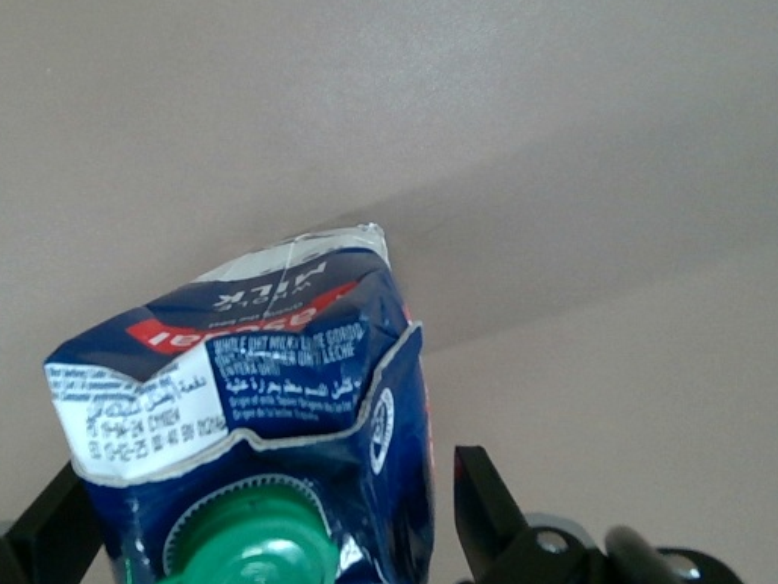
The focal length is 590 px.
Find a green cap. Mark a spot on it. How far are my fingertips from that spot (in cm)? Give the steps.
Where the fingertips would meet: at (281, 457), depth ≈ 16.4 cm
Green cap: at (258, 548), depth ≈ 10.8 cm
Forward = object depth - fingertip depth = 10.8 - 16.4 = -5.6 cm
Right of the fingertips ≈ -0.1 cm
Down from the fingertips ≈ -0.3 cm
Total distance = √(forward² + right² + down²) = √((-5.6)² + (-0.1)² + (-0.3)²) = 5.6 cm
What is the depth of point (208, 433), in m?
0.110
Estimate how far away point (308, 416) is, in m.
0.110
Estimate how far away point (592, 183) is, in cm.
29.2
